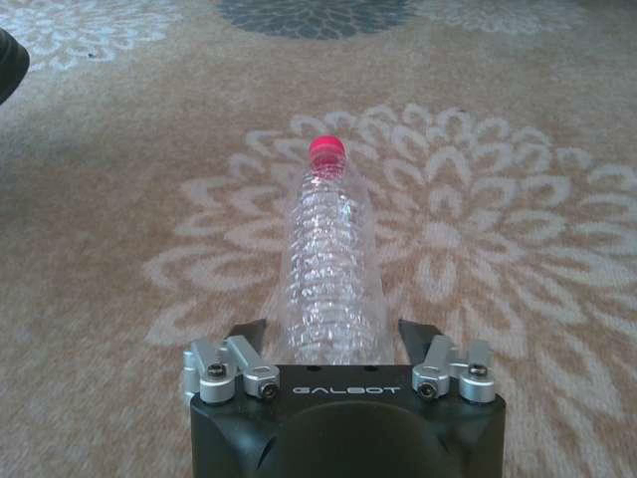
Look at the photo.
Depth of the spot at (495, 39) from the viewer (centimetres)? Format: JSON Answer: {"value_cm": 64.4}
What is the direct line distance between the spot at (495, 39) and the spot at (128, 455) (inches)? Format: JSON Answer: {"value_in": 29.4}
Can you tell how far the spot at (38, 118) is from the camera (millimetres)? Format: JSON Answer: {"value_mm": 460}
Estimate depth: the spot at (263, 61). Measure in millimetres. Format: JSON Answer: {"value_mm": 579}
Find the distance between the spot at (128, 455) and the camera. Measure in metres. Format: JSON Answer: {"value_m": 0.203}
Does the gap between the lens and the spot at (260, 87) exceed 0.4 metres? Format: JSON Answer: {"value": true}
